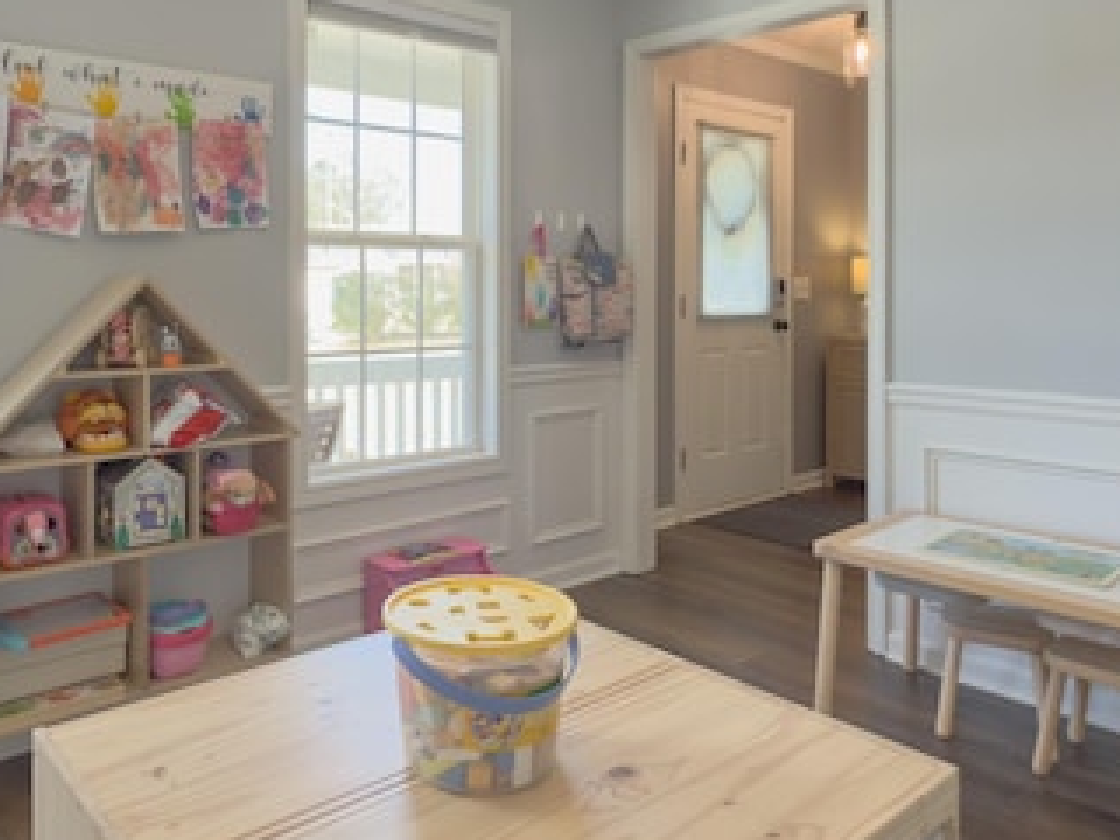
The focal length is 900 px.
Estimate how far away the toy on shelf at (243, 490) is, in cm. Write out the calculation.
Opposite edges: (222, 453), (222, 536)
True span ≈ 22.8 cm
Span in the image = 536 - 453 = 83 px
Depth = focal length · true span / span in the image = 900 · 22.8 / 83 = 247.2 cm
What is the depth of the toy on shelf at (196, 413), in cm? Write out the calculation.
Opposite edges: (153, 418), (240, 418)
True span ≈ 22.9 cm
Span in the image = 240 - 153 = 87 px
Depth = focal length · true span / span in the image = 900 · 22.9 / 87 = 236.9 cm
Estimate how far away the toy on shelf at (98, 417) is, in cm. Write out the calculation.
Opposite edges: (56, 422), (130, 422)
True span ≈ 18.5 cm
Span in the image = 130 - 56 = 74 px
Depth = focal length · true span / span in the image = 900 · 18.5 / 74 = 225.0 cm
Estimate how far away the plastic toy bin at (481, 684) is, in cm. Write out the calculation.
Opposite edges: (483, 573), (483, 794)
True span ≈ 26.2 cm
Span in the image = 794 - 573 = 221 px
Depth = focal length · true span / span in the image = 900 · 26.2 / 221 = 106.7 cm
